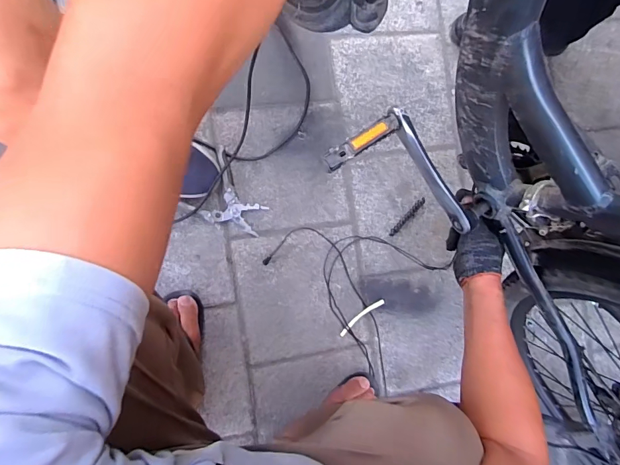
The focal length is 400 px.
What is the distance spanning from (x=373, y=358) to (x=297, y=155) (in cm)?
43.8

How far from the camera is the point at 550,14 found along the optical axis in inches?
27.13

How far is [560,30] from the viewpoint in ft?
2.261

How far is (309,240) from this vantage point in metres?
0.815

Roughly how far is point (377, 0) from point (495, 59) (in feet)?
0.591

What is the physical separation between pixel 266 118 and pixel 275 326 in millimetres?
408

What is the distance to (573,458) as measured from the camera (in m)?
0.843

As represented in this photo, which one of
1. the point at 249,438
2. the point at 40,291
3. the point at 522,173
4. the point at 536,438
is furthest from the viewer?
the point at 249,438

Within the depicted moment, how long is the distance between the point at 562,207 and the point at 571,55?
2.065 feet

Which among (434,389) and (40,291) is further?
(434,389)

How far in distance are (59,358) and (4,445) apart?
3.2cm

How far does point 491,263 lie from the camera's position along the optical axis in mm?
557

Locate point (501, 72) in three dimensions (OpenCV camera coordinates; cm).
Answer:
(20.3, -17.0, 41.2)

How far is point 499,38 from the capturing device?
38.7 centimetres

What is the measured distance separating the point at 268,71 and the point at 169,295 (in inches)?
18.61

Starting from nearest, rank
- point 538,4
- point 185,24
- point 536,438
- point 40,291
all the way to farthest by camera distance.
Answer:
point 40,291, point 185,24, point 538,4, point 536,438

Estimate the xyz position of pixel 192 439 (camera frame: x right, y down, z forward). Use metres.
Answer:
(-0.141, 0.251, 0.506)

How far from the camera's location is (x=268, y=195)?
2.674 feet

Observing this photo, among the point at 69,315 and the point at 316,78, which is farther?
the point at 316,78

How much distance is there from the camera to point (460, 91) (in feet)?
1.597

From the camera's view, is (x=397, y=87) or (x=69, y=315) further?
(x=397, y=87)

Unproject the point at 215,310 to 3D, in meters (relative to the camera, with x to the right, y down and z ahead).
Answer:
(-0.178, 0.149, 0.796)

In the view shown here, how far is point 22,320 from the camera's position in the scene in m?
0.170
